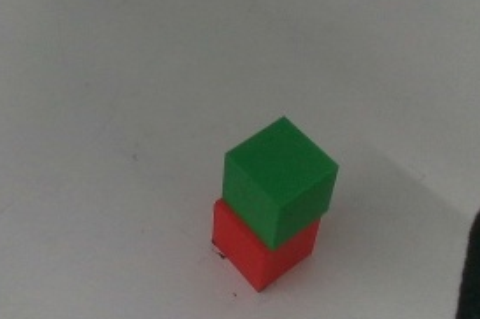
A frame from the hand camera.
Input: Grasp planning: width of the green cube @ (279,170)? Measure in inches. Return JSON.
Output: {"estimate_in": 2.6}
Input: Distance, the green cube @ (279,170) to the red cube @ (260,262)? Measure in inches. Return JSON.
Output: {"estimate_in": 3.0}
